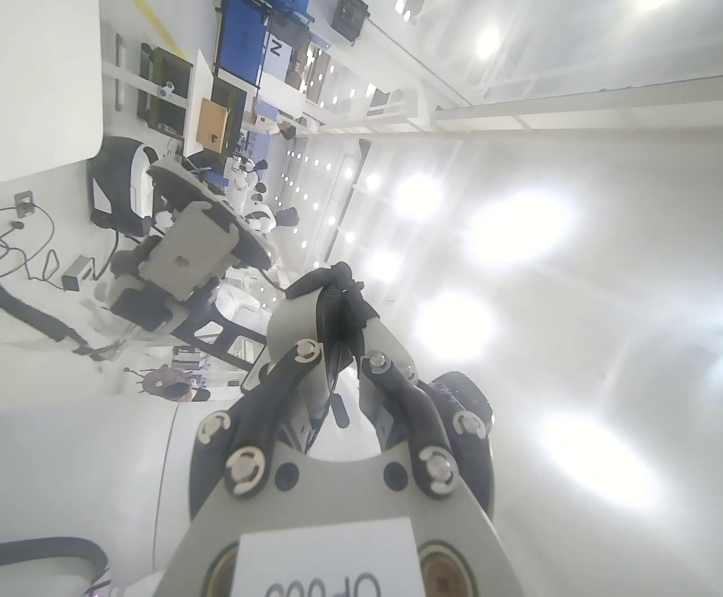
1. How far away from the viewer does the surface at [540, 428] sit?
Its depth is about 385.8 centimeters.
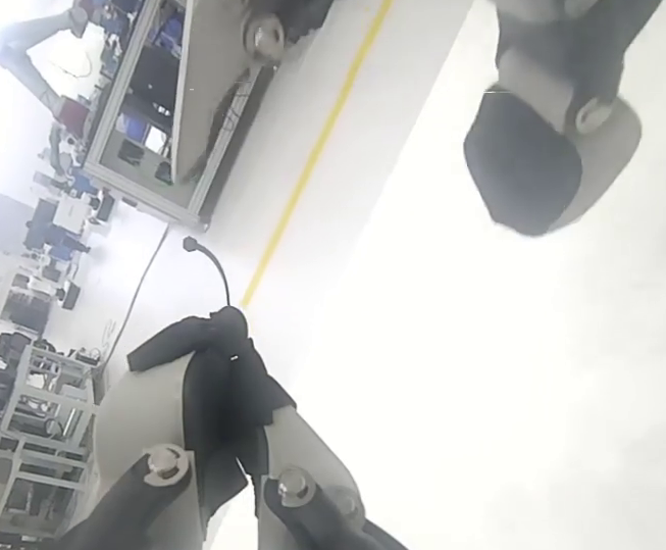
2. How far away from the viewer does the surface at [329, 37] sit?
Its depth is about 280.0 centimeters.
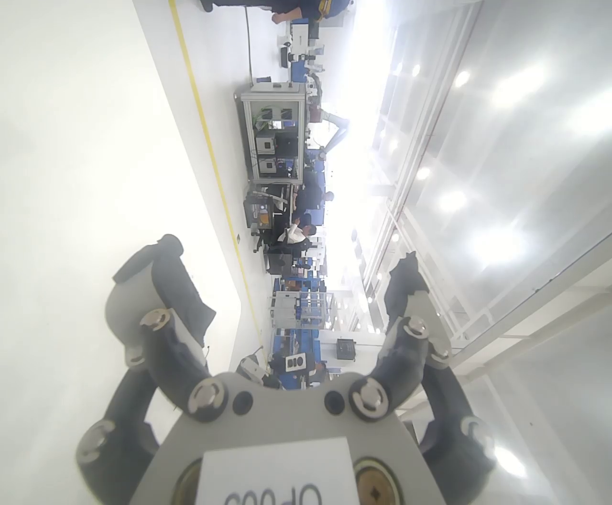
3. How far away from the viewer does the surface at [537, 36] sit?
Its depth is about 354.4 centimeters.
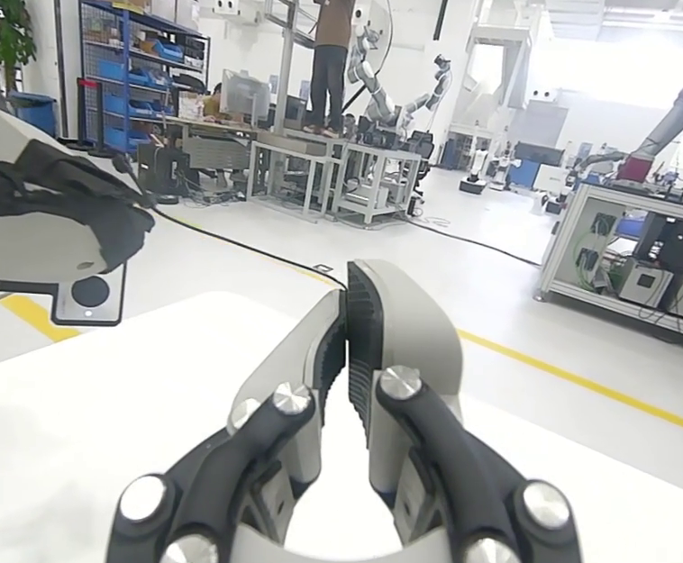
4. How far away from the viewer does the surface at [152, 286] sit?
Its depth is about 224.6 centimeters.
